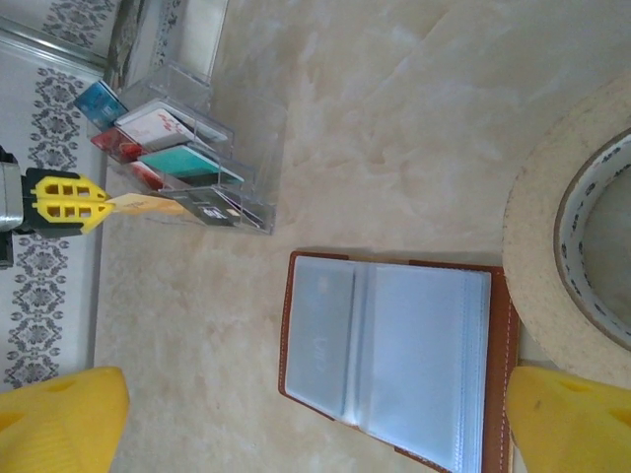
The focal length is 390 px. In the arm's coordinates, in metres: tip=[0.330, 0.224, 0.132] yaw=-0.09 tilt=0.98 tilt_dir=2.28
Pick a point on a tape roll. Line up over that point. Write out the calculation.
Tape roll: at (584, 153)
Going straight down, the gripper lands at: (505, 349)
Error right in the image ≈ 0.044 m
Error up in the image ≈ 0.070 m
Image right, in the arm's axes = (cos(yaw), sin(yaw)) = (cos(-0.09), sin(-0.09)) = (0.996, -0.090)
Image up, in the arm's axes = (-sin(yaw), cos(yaw)) = (0.090, 0.996)
Move = error right × image right + error up × image up = 0.044 × (0.996, -0.090) + 0.070 × (0.090, 0.996) = (0.050, 0.066) m
Target = tip + move = (0.330, 0.224) + (0.050, 0.066) = (0.380, 0.290) m
Length of the move = √(0.050² + 0.066²) = 0.083 m
Already lined up (within 0.02 m)? 0.083 ≥ 0.02, so no
